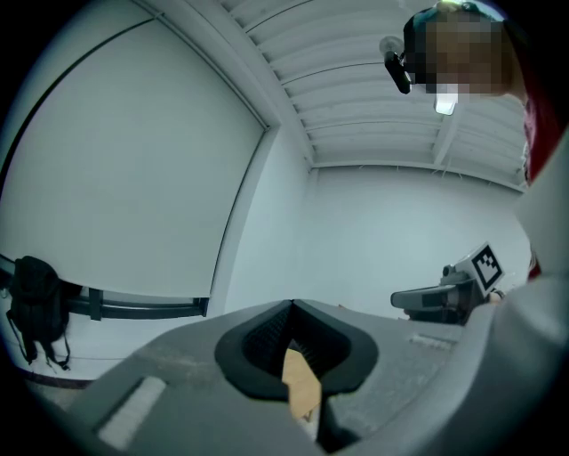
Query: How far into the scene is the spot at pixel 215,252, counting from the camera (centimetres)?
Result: 106.1 centimetres
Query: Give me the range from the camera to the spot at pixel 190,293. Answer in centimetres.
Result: 86.6 centimetres
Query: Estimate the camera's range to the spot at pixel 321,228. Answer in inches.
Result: 74.5 inches
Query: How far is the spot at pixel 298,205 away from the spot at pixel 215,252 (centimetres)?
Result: 125.8 centimetres
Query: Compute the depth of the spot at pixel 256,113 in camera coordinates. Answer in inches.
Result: 47.3 inches
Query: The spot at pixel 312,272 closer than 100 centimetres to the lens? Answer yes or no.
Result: no
